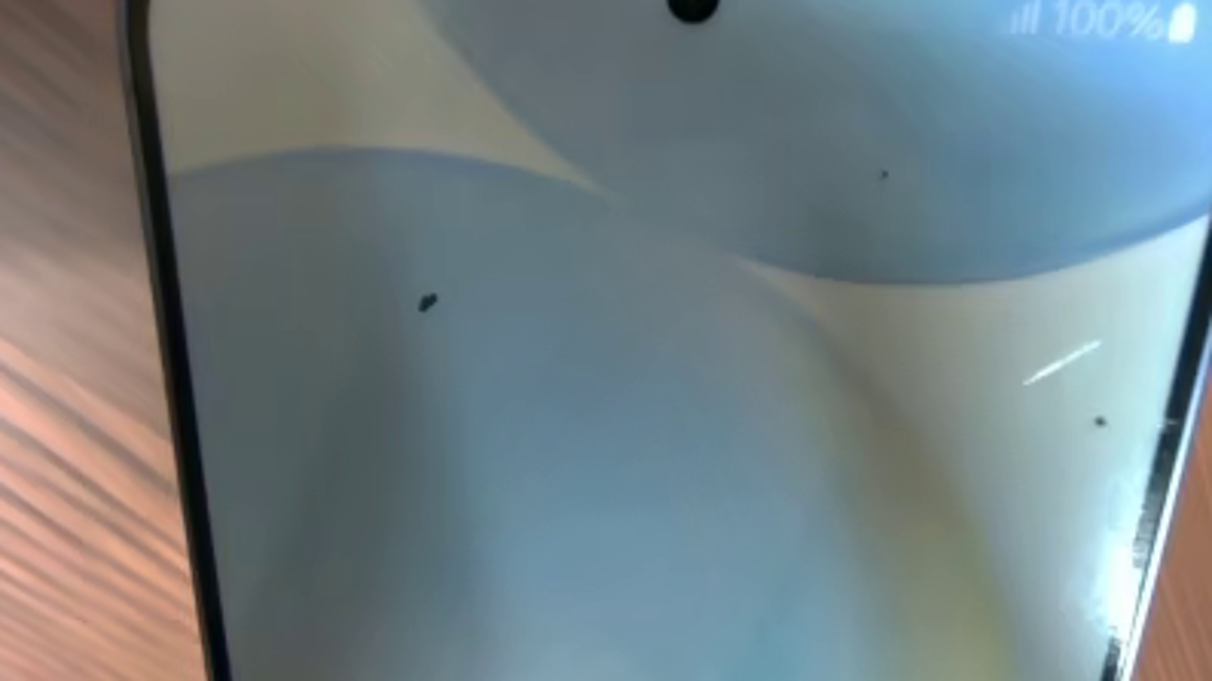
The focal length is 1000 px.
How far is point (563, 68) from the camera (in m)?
0.064
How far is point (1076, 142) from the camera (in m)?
0.064
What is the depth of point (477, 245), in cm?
6.7
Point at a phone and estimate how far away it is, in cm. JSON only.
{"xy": [691, 242], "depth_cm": 6.7}
